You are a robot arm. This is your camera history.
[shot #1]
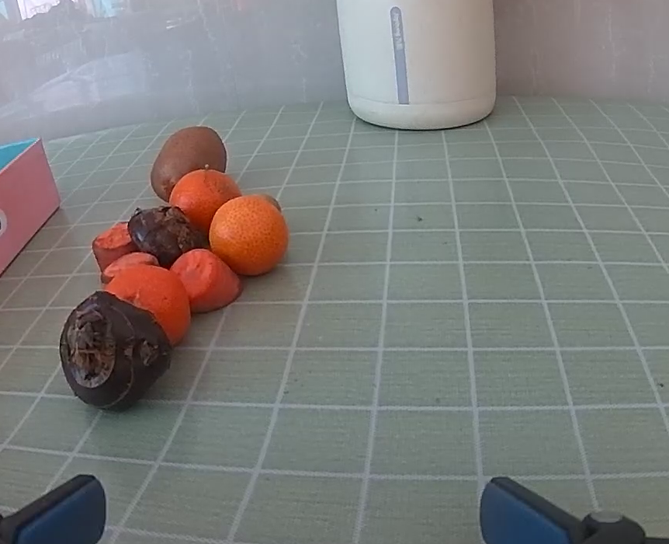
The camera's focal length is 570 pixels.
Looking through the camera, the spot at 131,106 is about 59.1 centimeters away.
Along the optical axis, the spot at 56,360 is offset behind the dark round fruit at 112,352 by 4.7 centimeters.
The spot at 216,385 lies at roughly 21.8 centimeters from the camera.
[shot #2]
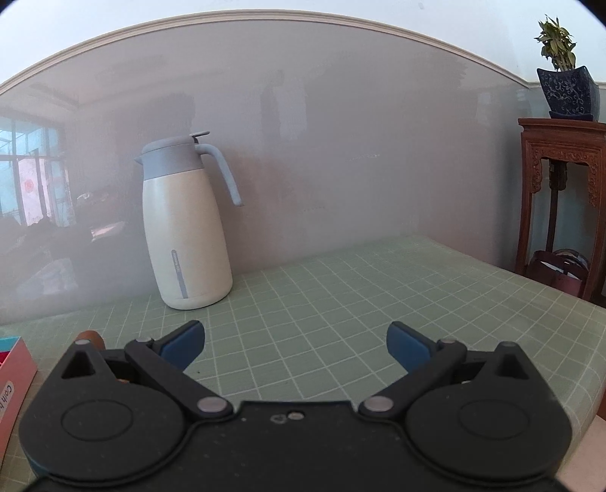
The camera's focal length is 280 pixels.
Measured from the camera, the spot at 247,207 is 51.5 centimeters away.
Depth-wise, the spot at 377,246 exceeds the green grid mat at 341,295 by 18.4 centimeters.
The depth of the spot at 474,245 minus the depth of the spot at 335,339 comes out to 43.6 centimeters.
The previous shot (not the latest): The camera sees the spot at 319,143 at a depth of 44.0 centimeters.
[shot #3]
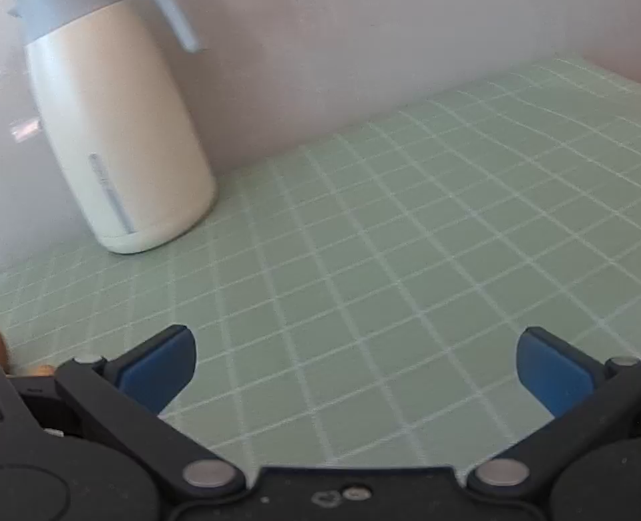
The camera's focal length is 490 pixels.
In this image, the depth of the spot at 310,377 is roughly 25.2 centimeters.
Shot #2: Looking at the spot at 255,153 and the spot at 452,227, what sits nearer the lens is the spot at 255,153.
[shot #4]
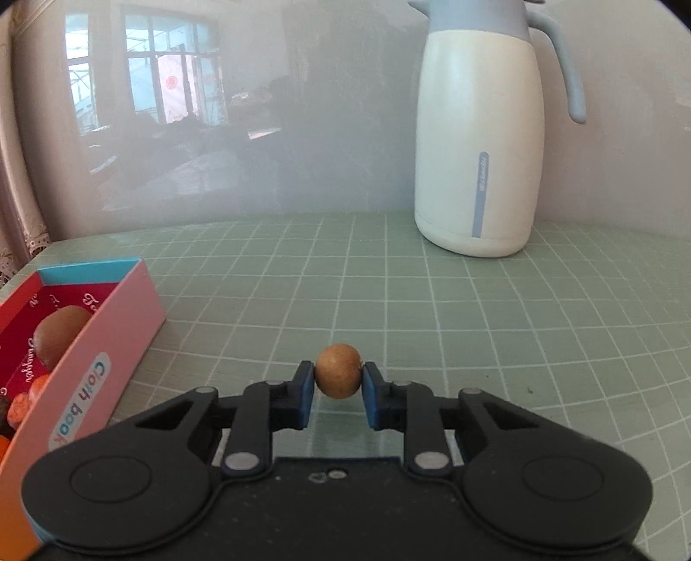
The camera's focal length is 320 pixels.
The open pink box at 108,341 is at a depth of 16.3 centimeters.
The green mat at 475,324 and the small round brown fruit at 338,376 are 12.9 centimeters apart.
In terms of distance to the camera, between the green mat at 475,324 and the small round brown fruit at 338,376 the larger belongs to the green mat.
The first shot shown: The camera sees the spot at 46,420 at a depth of 20.8 centimeters.
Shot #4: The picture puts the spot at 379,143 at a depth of 34.7 centimeters.
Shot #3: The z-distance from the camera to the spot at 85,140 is 35.9 centimeters.
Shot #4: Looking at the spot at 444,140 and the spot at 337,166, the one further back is the spot at 337,166.
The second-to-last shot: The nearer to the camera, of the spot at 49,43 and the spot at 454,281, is the spot at 454,281.
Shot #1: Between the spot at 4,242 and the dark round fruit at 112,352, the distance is 19.0 centimeters.
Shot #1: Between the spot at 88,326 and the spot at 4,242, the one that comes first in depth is the spot at 88,326.
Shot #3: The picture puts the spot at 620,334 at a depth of 20.3 centimeters.
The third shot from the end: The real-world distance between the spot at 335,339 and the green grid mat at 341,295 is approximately 10.6 centimeters.
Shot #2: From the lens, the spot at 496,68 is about 62.2 centimeters away.
